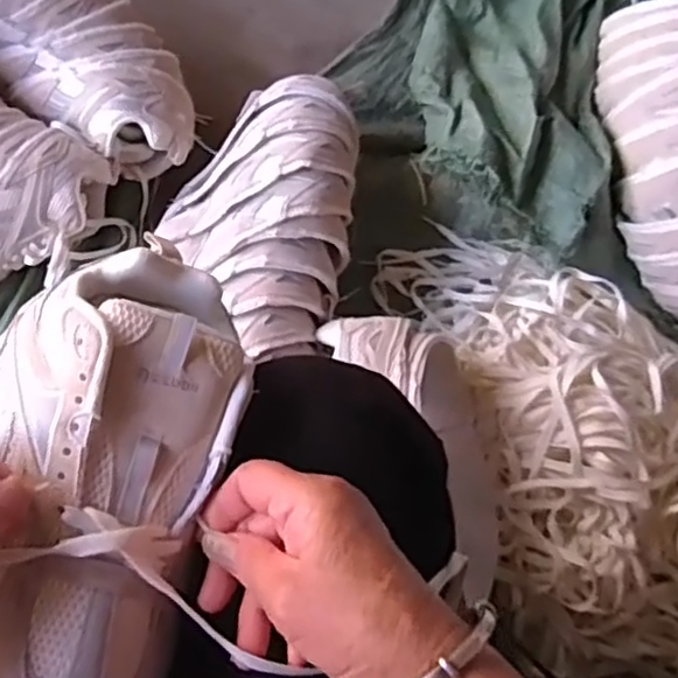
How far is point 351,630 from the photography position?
0.307m

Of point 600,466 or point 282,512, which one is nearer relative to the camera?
point 282,512

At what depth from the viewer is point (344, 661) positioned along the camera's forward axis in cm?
30.9

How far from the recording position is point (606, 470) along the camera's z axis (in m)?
0.743

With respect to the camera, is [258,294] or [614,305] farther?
[614,305]

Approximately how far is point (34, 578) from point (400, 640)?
16.2 centimetres

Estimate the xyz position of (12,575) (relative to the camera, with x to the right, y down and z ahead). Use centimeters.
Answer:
(-15.2, 10.7, 33.5)

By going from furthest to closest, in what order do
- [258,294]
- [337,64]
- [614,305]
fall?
[337,64]
[614,305]
[258,294]

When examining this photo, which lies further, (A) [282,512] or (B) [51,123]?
(B) [51,123]

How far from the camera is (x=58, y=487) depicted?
0.332 meters

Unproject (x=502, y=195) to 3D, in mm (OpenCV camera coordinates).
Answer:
(175, -167, 868)

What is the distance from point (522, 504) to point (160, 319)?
0.508 metres

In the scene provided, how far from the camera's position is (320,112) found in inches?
30.09

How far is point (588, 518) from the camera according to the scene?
2.491 feet

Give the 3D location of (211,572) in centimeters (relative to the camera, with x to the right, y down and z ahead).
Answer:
(-6.5, 11.1, 37.0)

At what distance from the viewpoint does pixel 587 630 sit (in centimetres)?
78.2

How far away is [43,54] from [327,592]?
664 millimetres

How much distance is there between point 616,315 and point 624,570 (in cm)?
25.0

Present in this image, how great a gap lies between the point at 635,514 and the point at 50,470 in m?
0.573

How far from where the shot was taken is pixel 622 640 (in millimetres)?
797

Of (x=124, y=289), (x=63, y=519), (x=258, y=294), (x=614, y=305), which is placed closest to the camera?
(x=63, y=519)

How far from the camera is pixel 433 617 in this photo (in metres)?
0.315

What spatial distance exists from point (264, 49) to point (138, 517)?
2.554 ft
